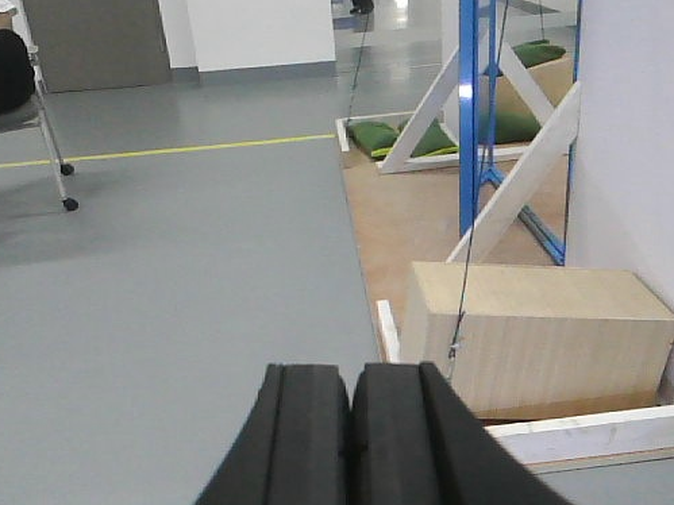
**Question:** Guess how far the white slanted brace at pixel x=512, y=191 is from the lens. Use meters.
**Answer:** 1.77 m.

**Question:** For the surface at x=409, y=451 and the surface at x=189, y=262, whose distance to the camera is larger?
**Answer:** The surface at x=189, y=262.

